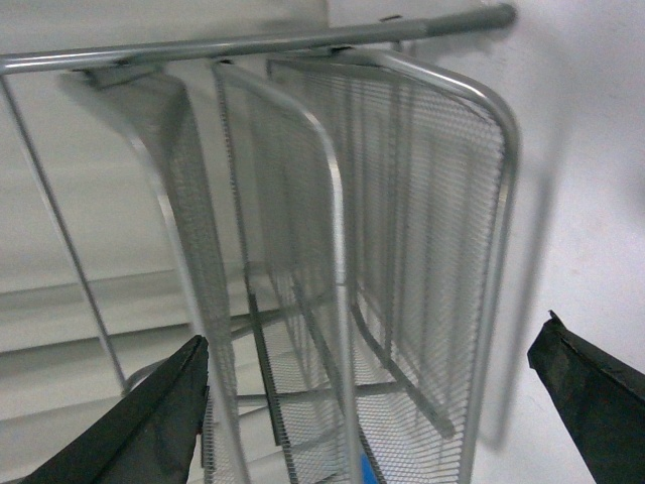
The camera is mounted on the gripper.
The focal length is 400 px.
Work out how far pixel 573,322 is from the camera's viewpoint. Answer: 182 mm
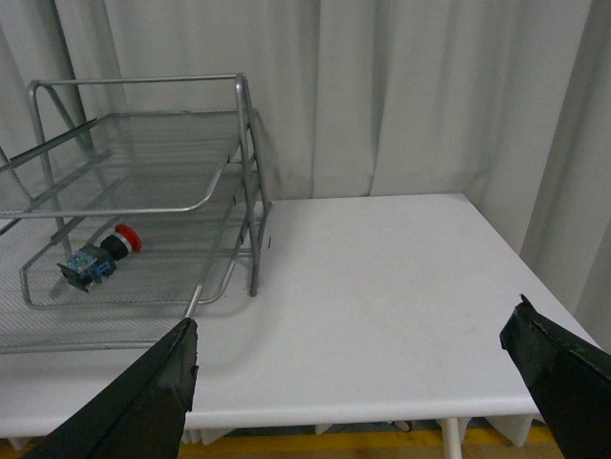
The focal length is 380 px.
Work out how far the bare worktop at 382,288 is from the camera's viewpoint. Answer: 523 mm
